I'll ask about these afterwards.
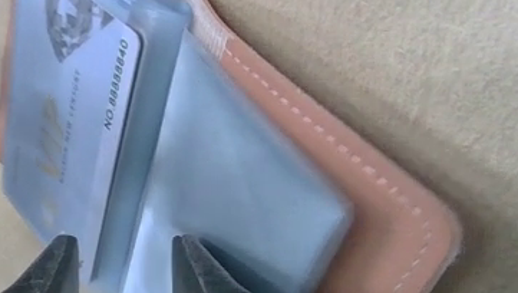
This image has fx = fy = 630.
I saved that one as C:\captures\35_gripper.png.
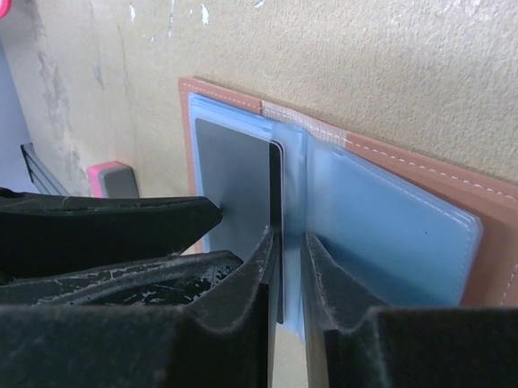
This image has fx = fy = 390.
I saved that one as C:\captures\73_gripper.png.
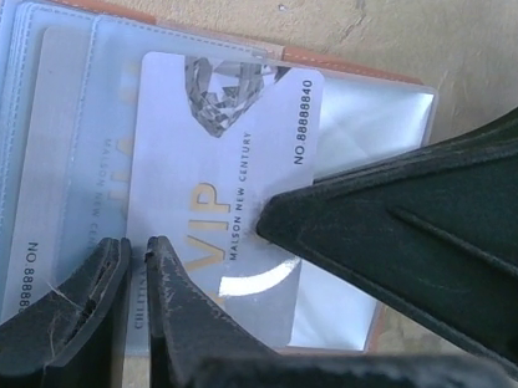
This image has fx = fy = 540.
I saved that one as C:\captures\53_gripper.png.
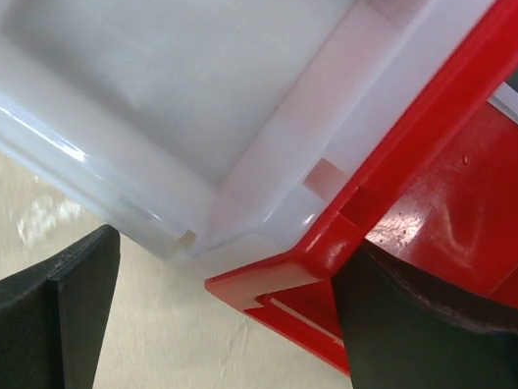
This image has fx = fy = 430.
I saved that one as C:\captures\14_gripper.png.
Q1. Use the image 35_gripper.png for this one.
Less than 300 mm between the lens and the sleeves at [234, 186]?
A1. Yes.

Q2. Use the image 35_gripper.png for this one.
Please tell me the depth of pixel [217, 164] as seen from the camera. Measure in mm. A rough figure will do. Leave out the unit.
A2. 135

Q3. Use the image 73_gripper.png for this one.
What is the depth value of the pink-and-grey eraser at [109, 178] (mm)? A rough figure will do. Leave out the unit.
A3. 283

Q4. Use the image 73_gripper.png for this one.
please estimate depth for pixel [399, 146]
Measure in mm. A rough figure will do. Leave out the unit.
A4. 109

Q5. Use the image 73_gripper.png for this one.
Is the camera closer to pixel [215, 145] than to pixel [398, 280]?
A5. No.

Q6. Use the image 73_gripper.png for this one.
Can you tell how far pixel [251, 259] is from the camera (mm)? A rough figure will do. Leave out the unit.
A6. 114

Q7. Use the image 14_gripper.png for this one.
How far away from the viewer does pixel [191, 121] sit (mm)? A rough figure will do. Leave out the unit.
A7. 158

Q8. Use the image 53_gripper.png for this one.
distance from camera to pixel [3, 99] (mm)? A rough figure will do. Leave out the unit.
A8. 132

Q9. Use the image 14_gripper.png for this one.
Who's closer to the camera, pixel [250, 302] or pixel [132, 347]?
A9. pixel [250, 302]

